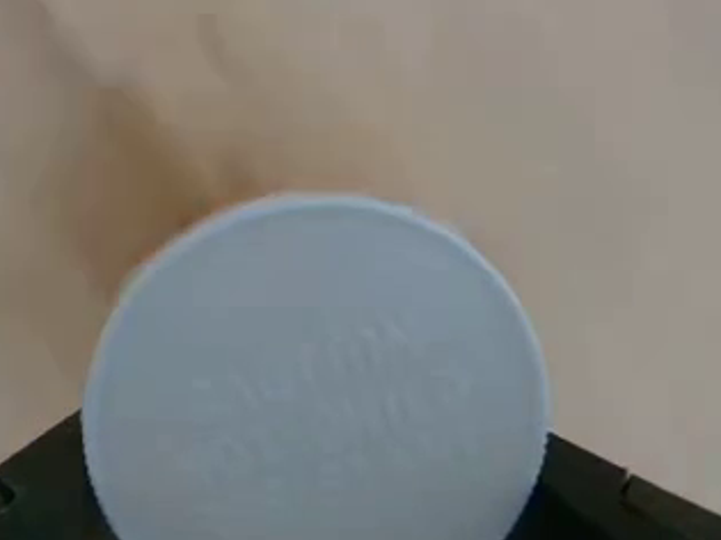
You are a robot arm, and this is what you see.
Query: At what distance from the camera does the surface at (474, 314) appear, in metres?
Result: 0.074 m
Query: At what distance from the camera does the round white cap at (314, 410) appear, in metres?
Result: 0.071 m
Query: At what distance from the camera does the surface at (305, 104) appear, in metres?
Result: 0.133 m
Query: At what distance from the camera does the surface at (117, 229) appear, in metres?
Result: 0.127 m
